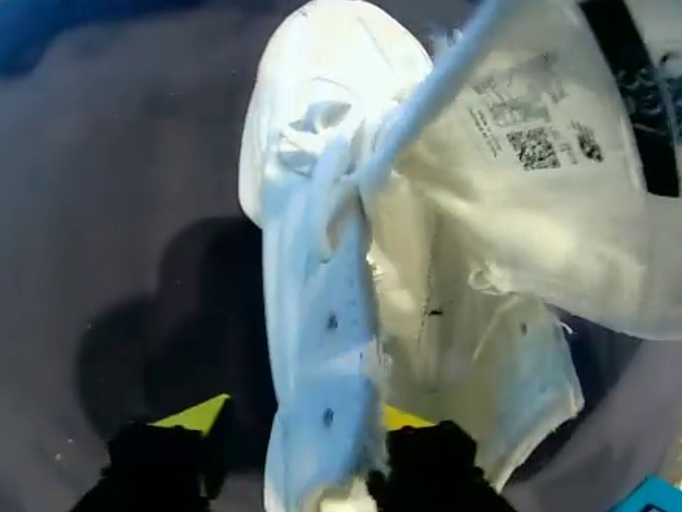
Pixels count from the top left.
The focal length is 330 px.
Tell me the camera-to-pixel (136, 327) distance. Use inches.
5.5in
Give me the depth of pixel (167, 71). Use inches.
6.0in
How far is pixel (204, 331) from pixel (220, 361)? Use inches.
0.7in
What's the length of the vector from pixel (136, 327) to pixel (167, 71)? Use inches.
5.9in
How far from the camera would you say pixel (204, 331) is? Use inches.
5.8in
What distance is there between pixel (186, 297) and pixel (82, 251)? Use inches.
2.7in
